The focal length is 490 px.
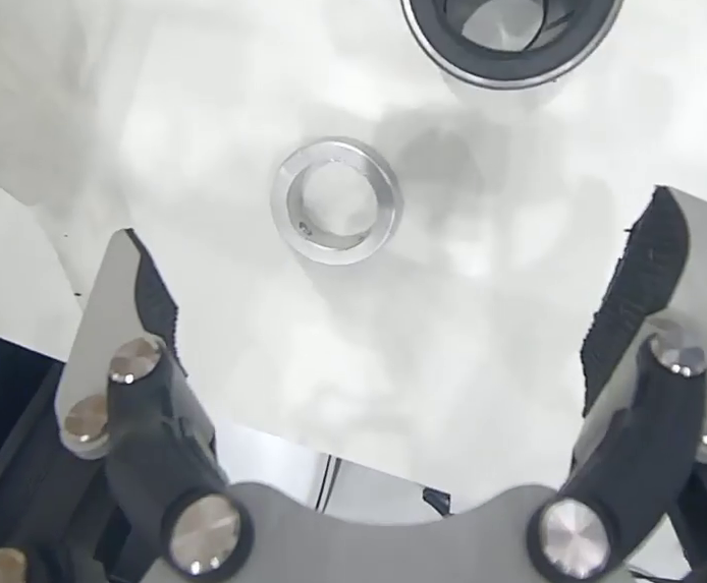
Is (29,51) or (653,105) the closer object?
(653,105)

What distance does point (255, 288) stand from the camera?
0.735ft

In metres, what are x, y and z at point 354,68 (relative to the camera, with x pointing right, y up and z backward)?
(-0.002, 0.084, -0.174)

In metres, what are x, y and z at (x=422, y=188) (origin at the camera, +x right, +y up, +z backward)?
(0.025, 0.040, -0.188)

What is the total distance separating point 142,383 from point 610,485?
0.239 feet

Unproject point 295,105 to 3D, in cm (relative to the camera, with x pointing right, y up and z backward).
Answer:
(-2.5, 7.3, -18.5)

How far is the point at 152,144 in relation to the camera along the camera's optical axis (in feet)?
0.677

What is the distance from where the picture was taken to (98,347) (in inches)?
3.77

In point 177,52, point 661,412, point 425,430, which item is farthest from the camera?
point 425,430

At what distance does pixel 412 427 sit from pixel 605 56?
179 mm

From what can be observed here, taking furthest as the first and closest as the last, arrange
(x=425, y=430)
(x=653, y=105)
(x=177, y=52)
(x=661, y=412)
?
(x=425, y=430) → (x=177, y=52) → (x=653, y=105) → (x=661, y=412)

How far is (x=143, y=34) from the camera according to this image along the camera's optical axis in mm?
187

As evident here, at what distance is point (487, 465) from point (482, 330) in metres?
0.071

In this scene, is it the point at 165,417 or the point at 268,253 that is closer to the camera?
the point at 165,417

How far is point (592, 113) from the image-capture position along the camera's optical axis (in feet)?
0.527

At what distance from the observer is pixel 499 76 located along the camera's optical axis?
10.4 cm

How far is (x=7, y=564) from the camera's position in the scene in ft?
0.248

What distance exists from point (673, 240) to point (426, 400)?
15.8 centimetres

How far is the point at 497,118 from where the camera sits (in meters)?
0.169

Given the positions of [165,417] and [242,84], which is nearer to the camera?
[165,417]

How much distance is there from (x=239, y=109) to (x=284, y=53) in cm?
3.0

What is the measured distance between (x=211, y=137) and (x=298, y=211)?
4.7 cm

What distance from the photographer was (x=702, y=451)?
78 millimetres
